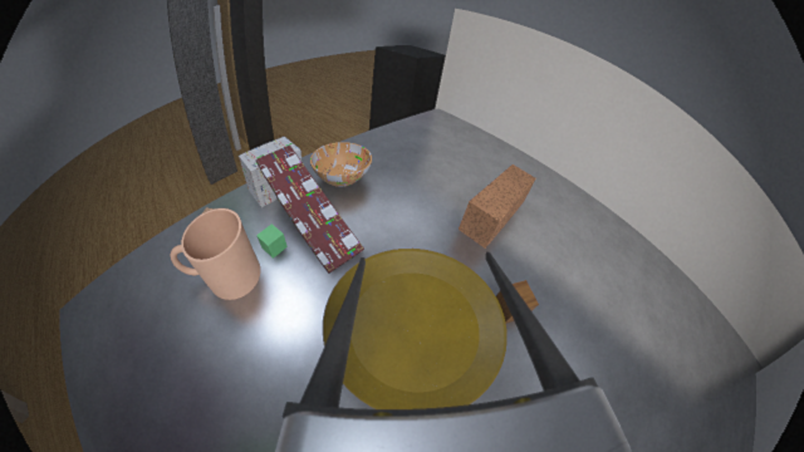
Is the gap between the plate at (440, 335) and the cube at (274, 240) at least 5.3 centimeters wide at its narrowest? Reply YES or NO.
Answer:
YES.
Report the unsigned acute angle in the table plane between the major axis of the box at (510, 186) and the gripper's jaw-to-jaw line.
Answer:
47 degrees.
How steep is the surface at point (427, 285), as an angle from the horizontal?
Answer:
0 degrees.
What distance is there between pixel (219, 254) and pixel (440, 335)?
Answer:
28.0 centimeters.
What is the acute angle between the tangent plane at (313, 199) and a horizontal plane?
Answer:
23 degrees.
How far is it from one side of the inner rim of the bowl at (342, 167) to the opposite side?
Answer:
11.0 centimeters.
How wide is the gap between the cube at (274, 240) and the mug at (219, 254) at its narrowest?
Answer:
1.7 centimeters.
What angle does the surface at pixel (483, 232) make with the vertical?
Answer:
1 degree.
